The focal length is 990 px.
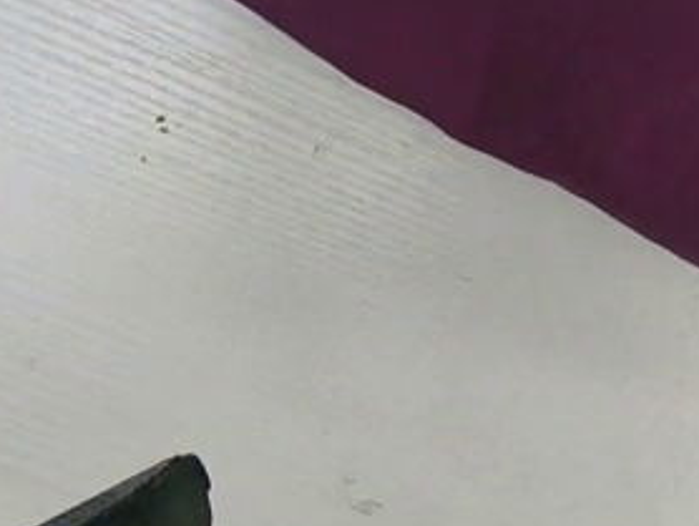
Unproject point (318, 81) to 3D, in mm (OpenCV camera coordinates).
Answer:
(-7, -45, 257)

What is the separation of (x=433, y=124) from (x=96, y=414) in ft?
0.43

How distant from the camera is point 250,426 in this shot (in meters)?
0.30

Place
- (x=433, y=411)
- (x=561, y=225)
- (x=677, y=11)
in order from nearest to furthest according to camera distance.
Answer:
1. (x=677, y=11)
2. (x=561, y=225)
3. (x=433, y=411)

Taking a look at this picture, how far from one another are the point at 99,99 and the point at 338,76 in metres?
0.06

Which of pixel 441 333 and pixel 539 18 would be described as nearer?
pixel 539 18

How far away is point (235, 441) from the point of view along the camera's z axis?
0.30m

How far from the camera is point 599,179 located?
250 millimetres

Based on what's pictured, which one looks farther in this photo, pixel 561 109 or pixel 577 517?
pixel 577 517

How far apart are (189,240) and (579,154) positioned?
10.6cm

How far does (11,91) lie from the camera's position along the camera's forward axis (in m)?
0.26

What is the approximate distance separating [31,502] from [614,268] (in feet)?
0.63

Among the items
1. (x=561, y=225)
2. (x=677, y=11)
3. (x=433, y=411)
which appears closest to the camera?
(x=677, y=11)

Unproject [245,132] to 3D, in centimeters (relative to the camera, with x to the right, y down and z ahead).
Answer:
(-2.5, -3.3, 26.3)

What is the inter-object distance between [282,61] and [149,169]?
0.148ft

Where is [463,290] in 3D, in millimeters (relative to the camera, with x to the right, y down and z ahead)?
(33, 8, 282)

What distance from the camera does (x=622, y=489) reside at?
31.4cm

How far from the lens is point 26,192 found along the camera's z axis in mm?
271

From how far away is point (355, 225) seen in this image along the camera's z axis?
0.898 feet

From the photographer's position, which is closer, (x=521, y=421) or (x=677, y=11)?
(x=677, y=11)

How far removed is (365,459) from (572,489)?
0.07 metres

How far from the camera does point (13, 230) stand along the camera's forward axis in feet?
0.91

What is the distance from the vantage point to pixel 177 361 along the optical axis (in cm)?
29.3
